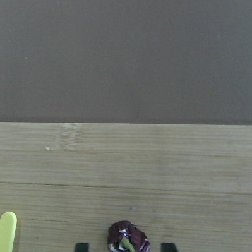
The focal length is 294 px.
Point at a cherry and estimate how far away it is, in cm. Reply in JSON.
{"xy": [127, 237], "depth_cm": 17.1}
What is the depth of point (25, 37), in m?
0.24
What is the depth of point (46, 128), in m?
0.20
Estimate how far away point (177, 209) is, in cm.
18.2
